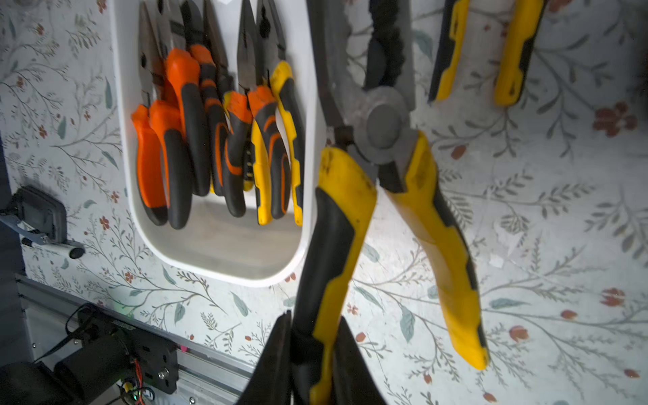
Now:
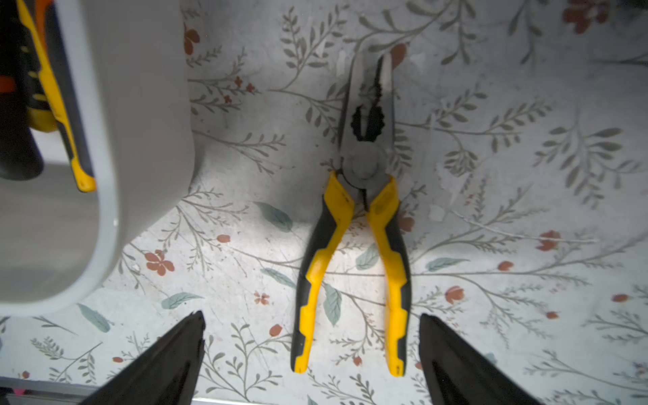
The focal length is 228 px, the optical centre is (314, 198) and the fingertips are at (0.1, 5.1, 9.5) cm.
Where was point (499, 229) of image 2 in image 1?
[558, 281]
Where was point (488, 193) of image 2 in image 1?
[543, 249]
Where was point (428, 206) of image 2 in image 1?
[488, 255]
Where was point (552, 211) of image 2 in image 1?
[611, 270]
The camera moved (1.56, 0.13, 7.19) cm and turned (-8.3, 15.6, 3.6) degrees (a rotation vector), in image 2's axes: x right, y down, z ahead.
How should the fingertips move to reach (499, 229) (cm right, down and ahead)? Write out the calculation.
Match in image 1: (558, 281)
Lens distortion: small
With the camera's turn undone = (558, 281) rotated by (8.3, -15.6, -3.6) degrees = (450, 222)
Disparity in x = 450 - 499 = -49 px
Pixels from centre = 450 - 314 = 136 px
Depth = (focal length * move right - pixels from centre * move ahead) / disparity = (228 * 1.56 - 136 * 7.19) / (-49) = (355.68 - 977.84) / (-49) = -622.16 / (-49) = 12.7 cm
Right of the camera: about 10.4 cm
Down from the camera: about 1.6 cm
Offset = (right, down, depth) - fingertips = (10.4, 1.6, 12.7) - (0.1, 5.1, 9.5) = (10.3, -3.5, 3.2) cm
Would closing now pinch that exact spot? no
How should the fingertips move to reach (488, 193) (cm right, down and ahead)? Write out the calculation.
Match in image 1: (543, 249)
Lens distortion: small
With the camera's turn undone = (543, 249) rotated by (8.3, -15.6, -3.6) degrees = (442, 199)
Disparity in x = 442 - 488 = -46 px
Pixels from centre = 442 - 314 = 128 px
Depth = (focal length * move right - pixels from centre * move ahead) / disparity = (228 * 1.56 - 128 * 7.19) / (-46) = (355.68 - 920.32) / (-46) = -564.64 / (-46) = 12.3 cm
Right of the camera = (x - centre x) * depth / focal length = (488 - 314) * 12.3 / 228 = 9.4 cm
Down from the camera = (y - centre y) * depth / focal length = (193 - 198) * 12.3 / 228 = -0.3 cm
Offset = (right, down, depth) - fingertips = (9.4, -0.3, 12.3) - (0.1, 5.1, 9.5) = (9.3, -5.4, 2.8) cm
Would closing now pinch that exact spot? no
